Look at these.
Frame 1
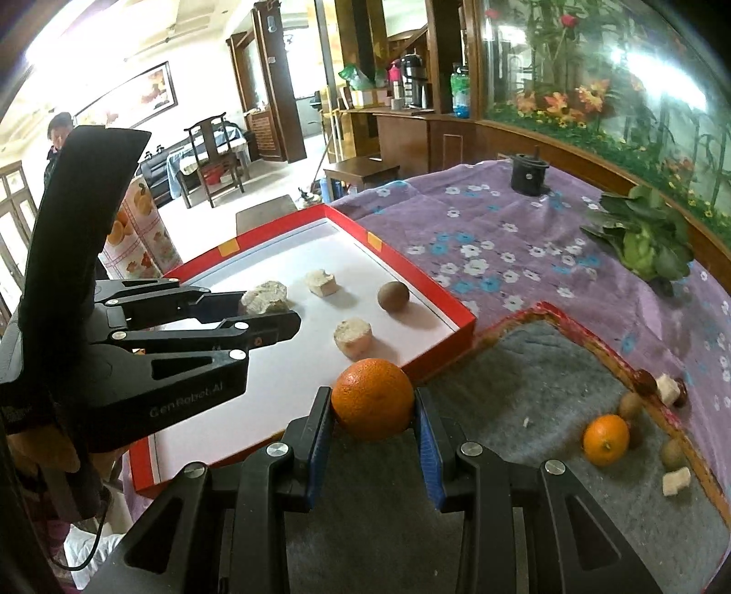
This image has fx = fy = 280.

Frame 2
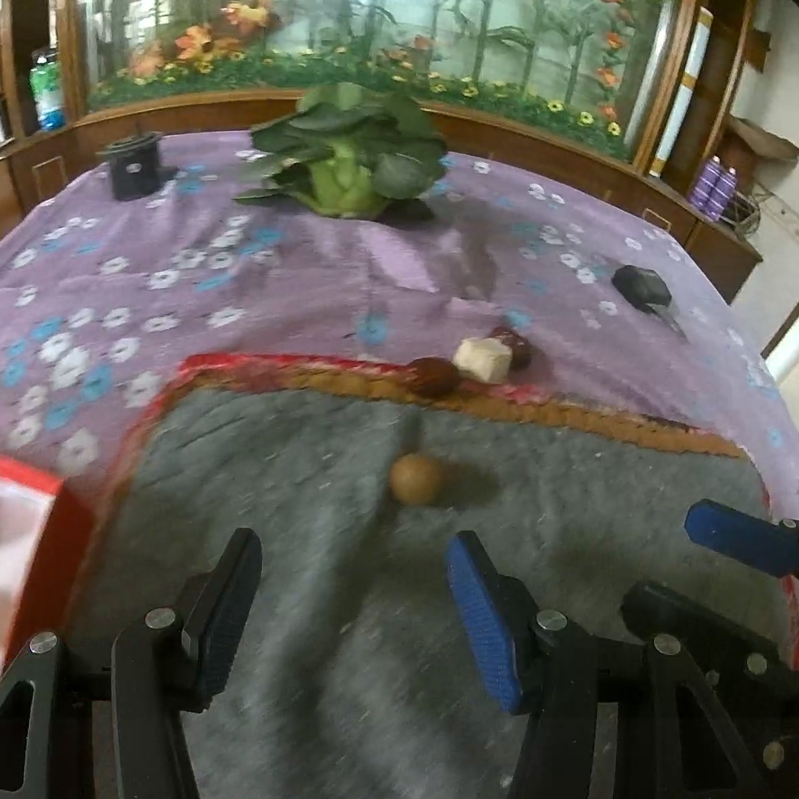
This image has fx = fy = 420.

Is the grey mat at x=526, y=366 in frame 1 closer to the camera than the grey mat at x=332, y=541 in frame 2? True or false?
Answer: False.
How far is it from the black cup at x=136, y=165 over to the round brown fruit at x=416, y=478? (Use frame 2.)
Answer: Around 15.6 inches.
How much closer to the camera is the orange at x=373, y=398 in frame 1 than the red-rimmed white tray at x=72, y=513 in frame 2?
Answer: 1.0 inches.
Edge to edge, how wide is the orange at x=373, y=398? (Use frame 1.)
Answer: Around 1.3 inches.
